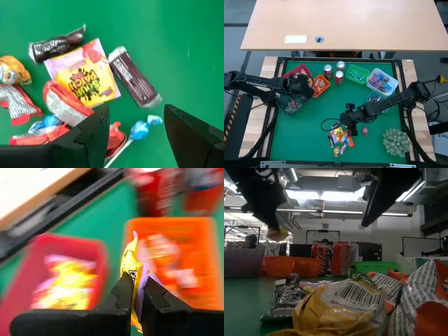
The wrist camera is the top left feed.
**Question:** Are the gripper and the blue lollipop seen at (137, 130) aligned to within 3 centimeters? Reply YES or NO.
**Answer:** NO

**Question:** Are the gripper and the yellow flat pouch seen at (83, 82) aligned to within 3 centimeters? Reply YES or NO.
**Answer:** NO

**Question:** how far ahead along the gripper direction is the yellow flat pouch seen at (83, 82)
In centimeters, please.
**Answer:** around 9.7 centimeters

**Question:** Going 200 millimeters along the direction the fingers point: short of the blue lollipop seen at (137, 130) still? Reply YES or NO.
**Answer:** NO

